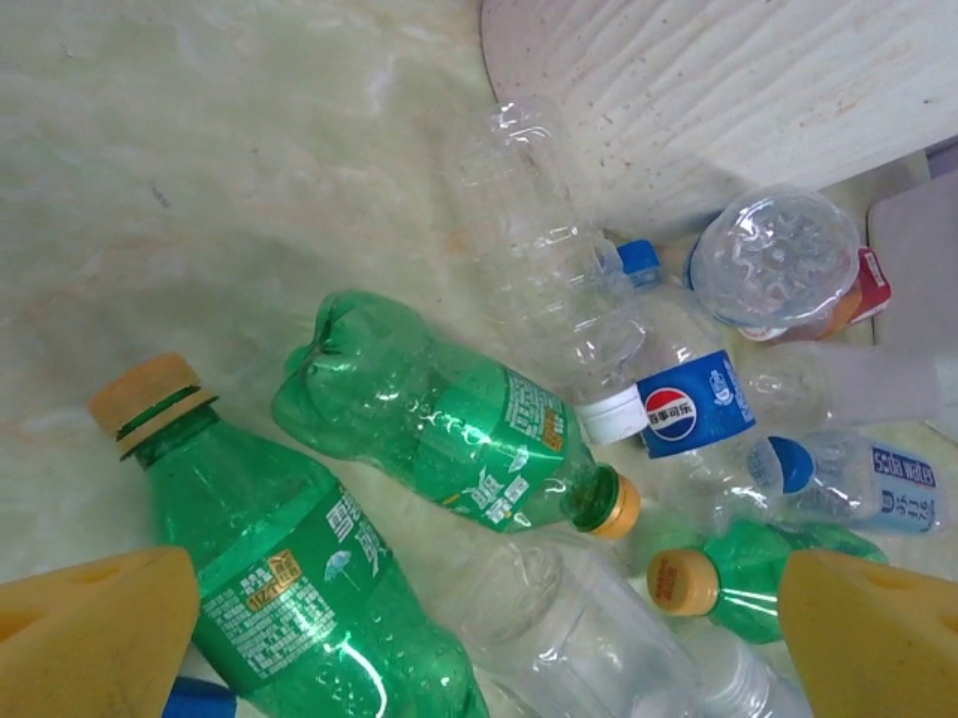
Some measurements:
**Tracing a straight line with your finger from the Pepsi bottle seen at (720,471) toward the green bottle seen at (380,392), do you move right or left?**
Left.

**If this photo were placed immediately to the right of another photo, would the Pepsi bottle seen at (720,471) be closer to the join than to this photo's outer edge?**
No.

